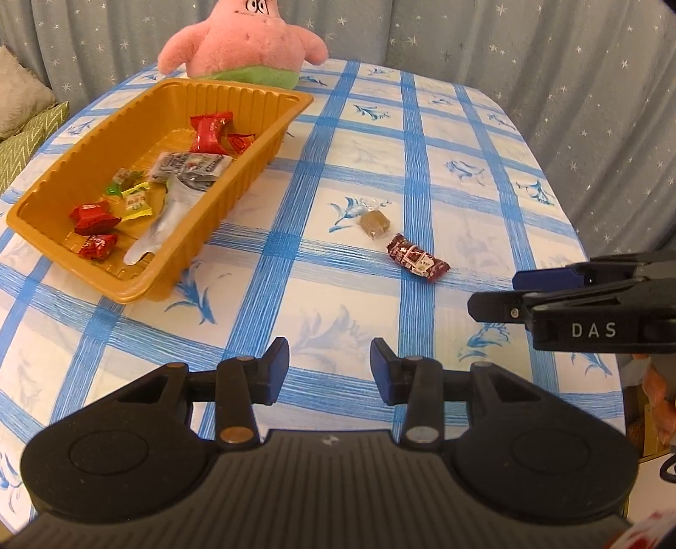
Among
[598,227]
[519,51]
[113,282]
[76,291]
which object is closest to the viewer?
[113,282]

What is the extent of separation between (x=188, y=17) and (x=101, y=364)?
79.1 centimetres

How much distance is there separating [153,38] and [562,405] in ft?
3.257

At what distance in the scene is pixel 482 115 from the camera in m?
0.480

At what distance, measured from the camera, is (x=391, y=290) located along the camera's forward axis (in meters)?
0.244

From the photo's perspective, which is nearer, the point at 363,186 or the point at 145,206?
the point at 145,206

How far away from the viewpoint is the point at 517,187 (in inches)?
13.79

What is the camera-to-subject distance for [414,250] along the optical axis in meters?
0.248

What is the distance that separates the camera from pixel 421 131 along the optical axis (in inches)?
15.78

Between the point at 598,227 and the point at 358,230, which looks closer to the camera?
the point at 358,230

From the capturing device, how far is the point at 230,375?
0.086 m

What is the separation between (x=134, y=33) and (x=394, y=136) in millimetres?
805

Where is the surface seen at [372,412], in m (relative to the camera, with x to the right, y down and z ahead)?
(0.022, 0.088, 0.187)

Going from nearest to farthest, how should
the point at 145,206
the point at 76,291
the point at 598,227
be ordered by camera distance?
1. the point at 76,291
2. the point at 145,206
3. the point at 598,227

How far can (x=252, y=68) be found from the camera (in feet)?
1.077

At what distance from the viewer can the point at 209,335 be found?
0.205 meters

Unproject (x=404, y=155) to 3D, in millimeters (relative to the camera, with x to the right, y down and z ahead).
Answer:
(80, -142, 356)

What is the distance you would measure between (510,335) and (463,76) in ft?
2.108

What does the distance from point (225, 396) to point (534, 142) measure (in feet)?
3.133

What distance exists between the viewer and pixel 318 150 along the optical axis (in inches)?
13.40

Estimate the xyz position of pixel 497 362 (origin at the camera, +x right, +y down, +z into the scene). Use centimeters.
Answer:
(12.2, 6.8, 21.4)

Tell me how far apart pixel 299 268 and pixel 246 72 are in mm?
277

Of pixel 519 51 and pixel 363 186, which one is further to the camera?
pixel 519 51
